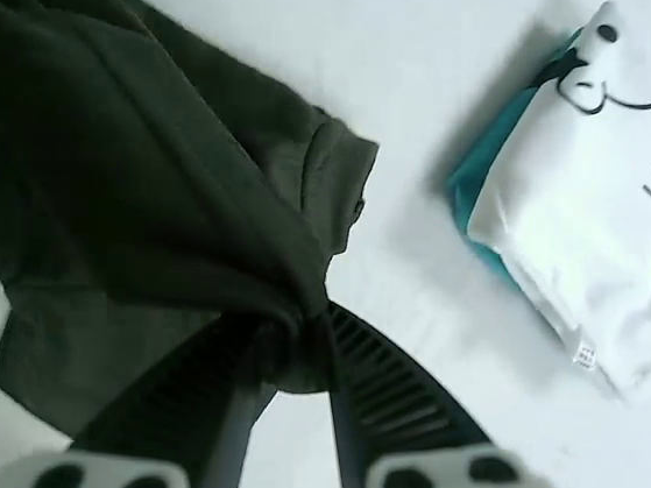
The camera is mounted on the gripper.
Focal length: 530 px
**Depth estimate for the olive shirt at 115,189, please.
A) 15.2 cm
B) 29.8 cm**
A)

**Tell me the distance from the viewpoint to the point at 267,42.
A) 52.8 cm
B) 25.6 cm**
B)

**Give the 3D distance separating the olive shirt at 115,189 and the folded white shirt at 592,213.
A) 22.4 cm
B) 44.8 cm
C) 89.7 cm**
A)

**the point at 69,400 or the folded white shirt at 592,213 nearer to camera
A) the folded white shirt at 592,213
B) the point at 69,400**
B)

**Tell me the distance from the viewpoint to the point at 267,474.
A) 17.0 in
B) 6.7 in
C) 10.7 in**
C)

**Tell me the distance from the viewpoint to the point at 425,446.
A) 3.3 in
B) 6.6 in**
A)

